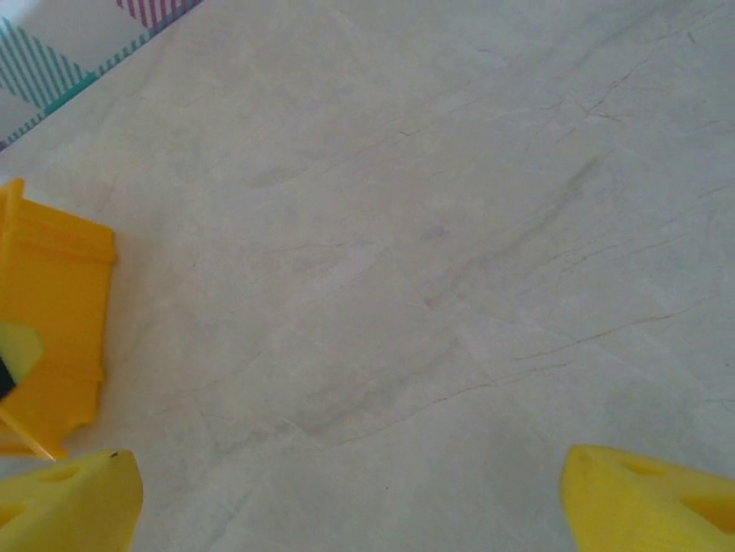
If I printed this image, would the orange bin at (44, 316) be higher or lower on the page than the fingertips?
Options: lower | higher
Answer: higher
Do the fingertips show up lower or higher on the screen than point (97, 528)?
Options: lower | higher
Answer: higher
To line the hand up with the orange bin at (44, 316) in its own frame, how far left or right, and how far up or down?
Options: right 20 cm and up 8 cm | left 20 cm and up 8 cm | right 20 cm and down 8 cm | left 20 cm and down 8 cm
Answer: left 20 cm and down 8 cm
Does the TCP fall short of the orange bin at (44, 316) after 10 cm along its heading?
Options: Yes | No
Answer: Yes
